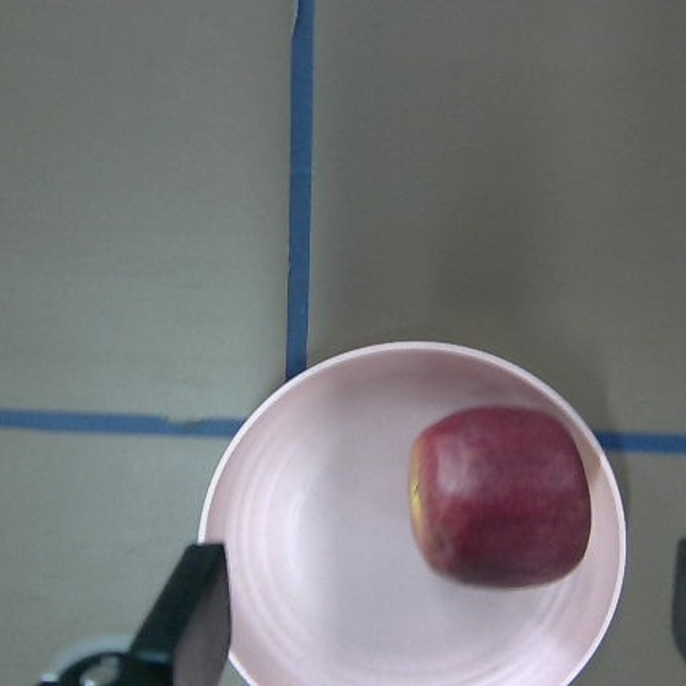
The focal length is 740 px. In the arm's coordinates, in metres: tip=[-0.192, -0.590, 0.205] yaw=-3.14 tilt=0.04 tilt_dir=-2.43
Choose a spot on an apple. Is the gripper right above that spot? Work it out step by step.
Apple: at (501, 499)
Spot straight below the gripper: (416, 388)
Error right in the image ~ 0.029 m
Error up in the image ~ -0.030 m
Image right, in the arm's axes = (cos(yaw), sin(yaw)) = (cos(-3.14), sin(-3.14)) = (-1.000, -0.002)
Image up, in the arm's axes = (-sin(yaw), cos(yaw)) = (0.002, -1.000)
Move = error right * image right + error up * image up = 0.029 * (-1.000, -0.002) + (-0.030) * (0.002, -1.000) = (-0.029, 0.030) m
Target = tip + move = (-0.192, -0.590) + (-0.029, 0.030) = (-0.221, -0.560) m
Distance to move = sqrt((-0.029)**2 + 0.030**2) = 0.042 m
Lined up (within 0.02 m)? 0.042 >= 0.02, so no
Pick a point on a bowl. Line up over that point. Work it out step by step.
Bowl: at (388, 655)
Spot straight below the gripper: (416, 388)
Error right in the image ~ -0.016 m
Error up in the image ~ -0.139 m
Image right, in the arm's axes = (cos(yaw), sin(yaw)) = (cos(-3.14), sin(-3.14)) = (-1.000, -0.002)
Image up, in the arm's axes = (-sin(yaw), cos(yaw)) = (0.002, -1.000)
Move = error right * image right + error up * image up = -0.016 * (-1.000, -0.002) + (-0.139) * (0.002, -1.000) = (0.016, 0.139) m
Target = tip + move = (-0.192, -0.590) + (0.016, 0.139) = (-0.176, -0.451) m
Distance to move = sqrt(0.016**2 + 0.139**2) = 0.140 m
Already lined up (within 0.02 m)? 0.140 >= 0.02, so no
